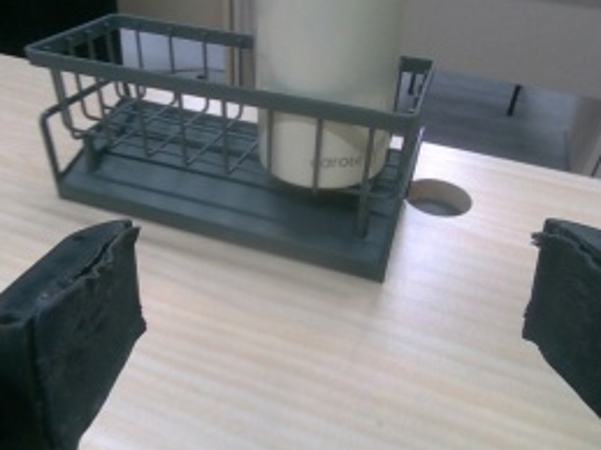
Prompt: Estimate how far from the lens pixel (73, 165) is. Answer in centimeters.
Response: 34.4 cm

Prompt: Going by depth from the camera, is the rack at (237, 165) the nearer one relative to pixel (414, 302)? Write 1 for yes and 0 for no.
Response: 0

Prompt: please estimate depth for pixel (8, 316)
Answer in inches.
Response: 2.5 in

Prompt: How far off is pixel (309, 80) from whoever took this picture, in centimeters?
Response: 25.0 cm

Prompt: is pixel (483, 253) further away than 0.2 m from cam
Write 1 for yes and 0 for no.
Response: 1

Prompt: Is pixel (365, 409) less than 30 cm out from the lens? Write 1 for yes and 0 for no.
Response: 1

